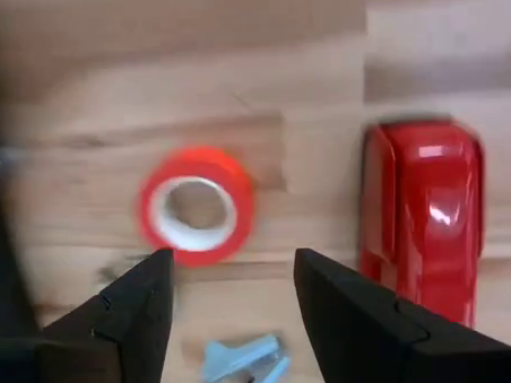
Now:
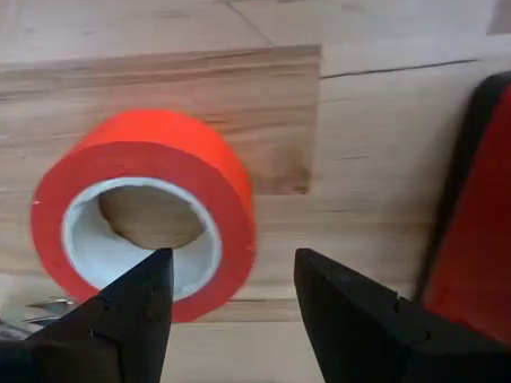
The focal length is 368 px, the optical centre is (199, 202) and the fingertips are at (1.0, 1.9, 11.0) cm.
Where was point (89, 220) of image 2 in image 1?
[167, 207]
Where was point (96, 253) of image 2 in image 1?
[172, 223]
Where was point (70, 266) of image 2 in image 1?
[156, 232]
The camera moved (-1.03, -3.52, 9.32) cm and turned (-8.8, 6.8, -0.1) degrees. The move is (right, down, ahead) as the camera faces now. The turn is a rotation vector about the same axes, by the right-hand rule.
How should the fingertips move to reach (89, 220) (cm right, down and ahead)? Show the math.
Same point in image 1: (167, 207)
Lens distortion: small
Without the rotation = (167, 207) rotated by (8.8, -6.8, 0.1) degrees = (122, 150)
Shift in y = 150 − 220 = -70 px
Pixels from centre = 150 − 202 = -52 px
Depth = (focal length × move down − pixels from centre × move ahead) ÷ shift = (368 × (-3.52) − (-52) × 9.32) ÷ (-70) = (-1295.36 − (-484.64)) ÷ (-70) = -810.72 ÷ (-70) = 11.6 cm
Right of the camera = (x − centre x) × depth ÷ focal length = (89 − 199) × 11.6 ÷ 368 = -3.5 cm
Down from the camera = (y − centre y) × depth ÷ focal length = (220 − 202) × 11.6 ÷ 368 = 0.6 cm
Offset = (right, down, depth) − fingertips = (-3.5, 0.6, 11.6) − (1.0, 1.9, 11.0) = (-4.5, -1.3, 0.6) cm
Between the fingers? maybe
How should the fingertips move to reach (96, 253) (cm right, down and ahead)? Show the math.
Same point in image 1: (172, 223)
Lens distortion: small
Without the rotation = (172, 223) rotated by (8.8, -6.8, 0.1) degrees = (127, 166)
Shift in y = 166 − 253 = -87 px
Pixels from centre = 166 − 202 = -36 px
Depth = (focal length × move down − pixels from centre × move ahead) ÷ shift = (368 × (-3.52) − (-36) × 9.32) ÷ (-87) = (-1295.36 − (-335.52)) ÷ (-87) = -959.84 ÷ (-87) = 11.0 cm
Right of the camera = (x − centre x) × depth ÷ focal length = (96 − 199) × 11.0 ÷ 368 = -3.1 cm
Down from the camera = (y − centre y) × depth ÷ focal length = (253 − 202) × 11.0 ÷ 368 = 1.5 cm
Offset = (right, down, depth) − fingertips = (-3.1, 1.5, 11.0) − (1.0, 1.9, 11.0) = (-4.1, -0.4, 0.0) cm
Between the fingers? maybe
